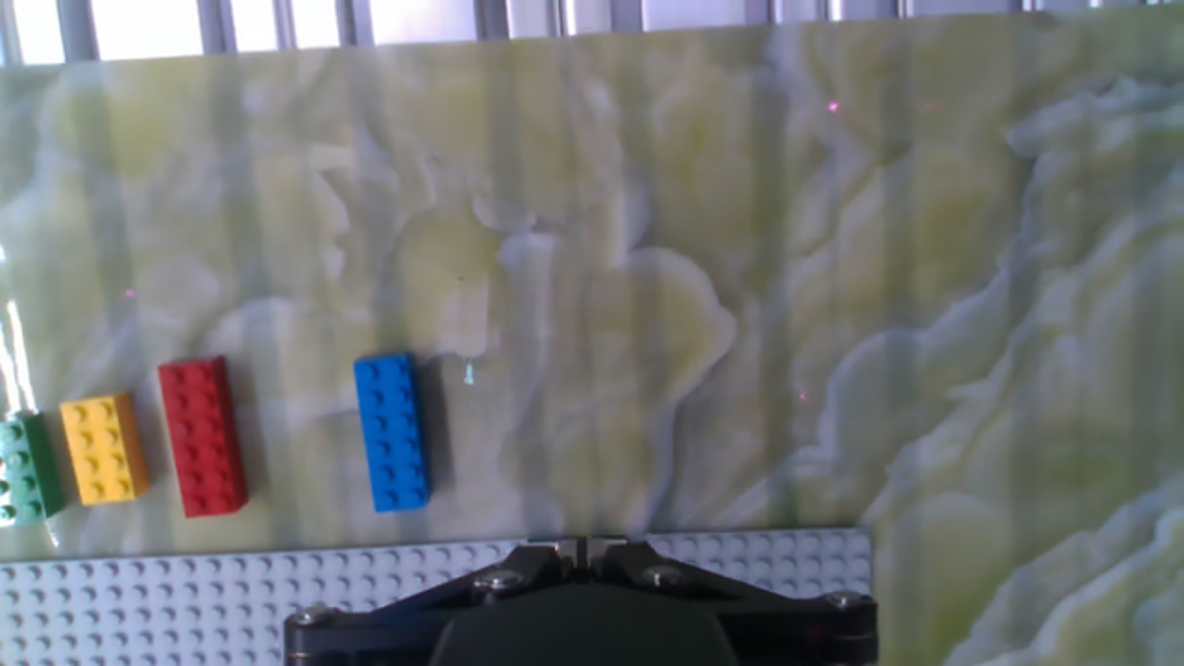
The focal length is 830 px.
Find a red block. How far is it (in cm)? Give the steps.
Pixel: (195, 387)
Opposite edges: (190, 361), (217, 512)
Span in the image = √((217 − 190)² + (512 − 361)²) = 153 px
Actual span ≈ 4.7 cm
Distance = focal length × actual span ÷ span in the image = 830 × 4.7 ÷ 153 = 25.5 cm
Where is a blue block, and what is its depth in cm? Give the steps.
Pixel: (383, 376)
Opposite edges: (382, 357), (402, 510)
Span in the image = √((402 − 382)² + (510 − 357)²) = 154 px
Actual span ≈ 4.8 cm
Distance = focal length × actual span ÷ span in the image = 830 × 4.8 ÷ 154 = 25.9 cm
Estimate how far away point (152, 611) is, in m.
0.269
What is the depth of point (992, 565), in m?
0.280
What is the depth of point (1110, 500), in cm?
27.8
